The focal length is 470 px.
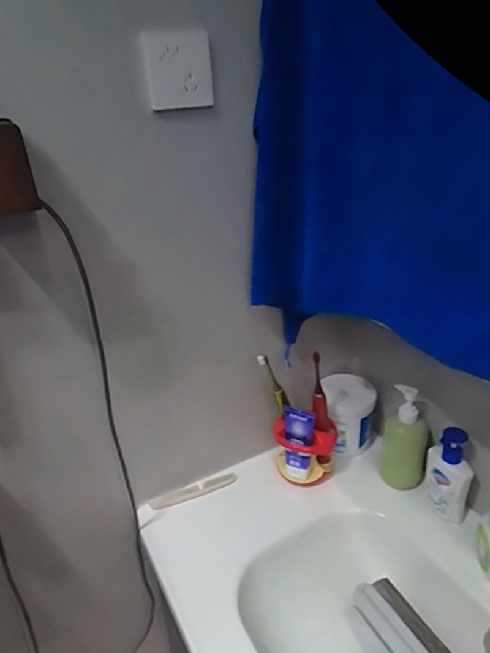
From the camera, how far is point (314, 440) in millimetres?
822

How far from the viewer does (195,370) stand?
2.714 feet

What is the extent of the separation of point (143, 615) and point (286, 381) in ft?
1.78

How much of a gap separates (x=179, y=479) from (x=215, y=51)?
2.272 feet

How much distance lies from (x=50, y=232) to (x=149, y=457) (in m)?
0.42

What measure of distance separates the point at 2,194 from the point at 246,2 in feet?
1.31

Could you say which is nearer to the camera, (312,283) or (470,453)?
(312,283)

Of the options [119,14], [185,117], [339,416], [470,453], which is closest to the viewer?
[119,14]

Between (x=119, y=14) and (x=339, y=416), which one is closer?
(x=119, y=14)

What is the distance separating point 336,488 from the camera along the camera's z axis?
33.69 inches

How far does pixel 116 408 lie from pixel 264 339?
28.9 cm

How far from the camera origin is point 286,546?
0.77 m

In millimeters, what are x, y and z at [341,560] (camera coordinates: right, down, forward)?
(161, 391, 780)

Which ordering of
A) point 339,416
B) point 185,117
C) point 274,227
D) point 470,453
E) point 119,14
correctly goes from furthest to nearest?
point 339,416, point 470,453, point 274,227, point 185,117, point 119,14

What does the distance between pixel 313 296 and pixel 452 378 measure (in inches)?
12.09

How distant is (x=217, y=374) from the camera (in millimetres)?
853

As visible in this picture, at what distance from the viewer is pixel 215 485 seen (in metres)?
0.86

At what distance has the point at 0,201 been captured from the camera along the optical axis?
481mm

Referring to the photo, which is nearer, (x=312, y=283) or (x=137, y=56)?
(x=137, y=56)

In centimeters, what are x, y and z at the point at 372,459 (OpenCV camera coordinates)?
(24.7, 25.9, 91.1)

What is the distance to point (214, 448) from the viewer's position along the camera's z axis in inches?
34.93

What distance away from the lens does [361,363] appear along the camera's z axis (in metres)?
0.93

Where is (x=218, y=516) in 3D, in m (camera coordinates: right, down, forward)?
(-0.047, 0.333, 0.820)
